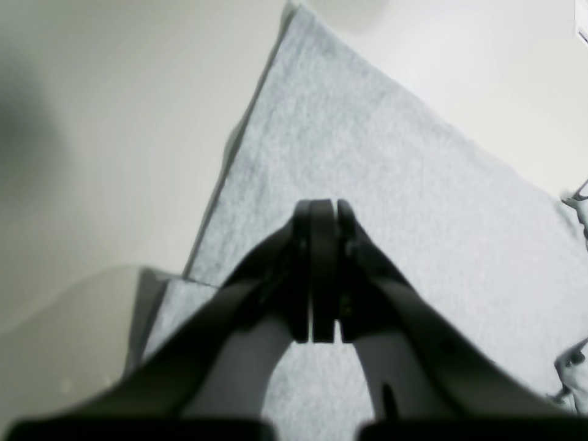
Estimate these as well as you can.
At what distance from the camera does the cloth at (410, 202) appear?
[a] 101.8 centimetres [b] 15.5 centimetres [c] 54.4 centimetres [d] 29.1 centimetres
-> d
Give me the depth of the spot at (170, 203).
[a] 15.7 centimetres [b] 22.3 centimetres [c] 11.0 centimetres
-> b
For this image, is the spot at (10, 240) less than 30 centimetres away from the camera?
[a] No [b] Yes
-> b
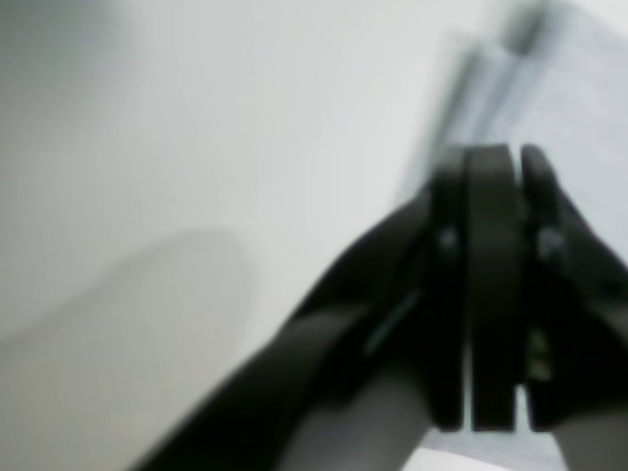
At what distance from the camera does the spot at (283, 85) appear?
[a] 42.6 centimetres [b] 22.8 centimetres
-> b
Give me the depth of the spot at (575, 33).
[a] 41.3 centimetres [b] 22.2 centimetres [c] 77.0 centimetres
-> b
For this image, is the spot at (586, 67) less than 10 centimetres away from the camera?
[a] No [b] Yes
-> a
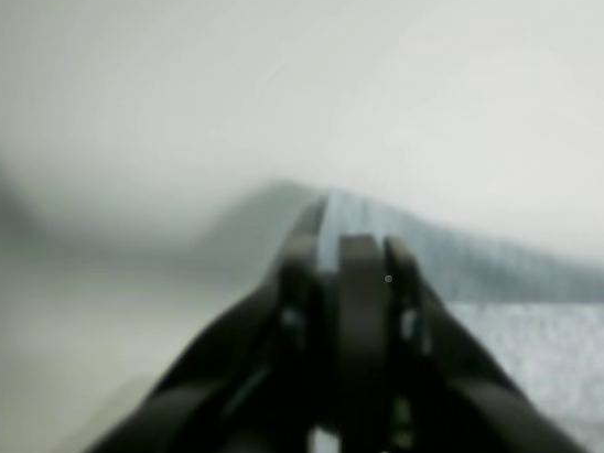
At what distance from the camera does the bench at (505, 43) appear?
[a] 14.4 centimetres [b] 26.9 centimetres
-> b
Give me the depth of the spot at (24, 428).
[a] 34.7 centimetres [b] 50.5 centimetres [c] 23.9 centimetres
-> c
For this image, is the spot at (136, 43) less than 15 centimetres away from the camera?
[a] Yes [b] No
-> b
